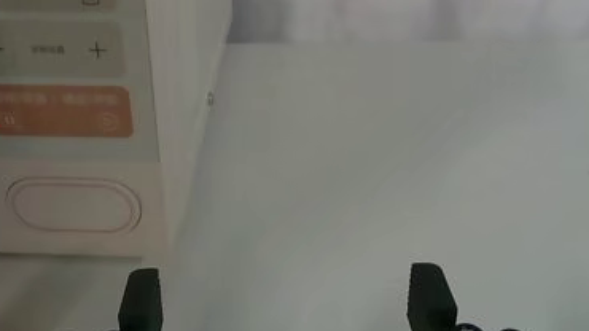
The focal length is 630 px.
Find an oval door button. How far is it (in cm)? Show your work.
Pixel: (74, 204)
Opposite edges: (8, 201), (140, 208)
Span in the image = √((140 − 8)² + (208 − 201)²) = 132 px
True span ≈ 5.6 cm
Depth = focal length × true span / span in the image = 630 × 5.6 / 132 = 26.7 cm
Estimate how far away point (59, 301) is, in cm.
27.1
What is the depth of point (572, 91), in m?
0.439
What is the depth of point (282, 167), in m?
0.359
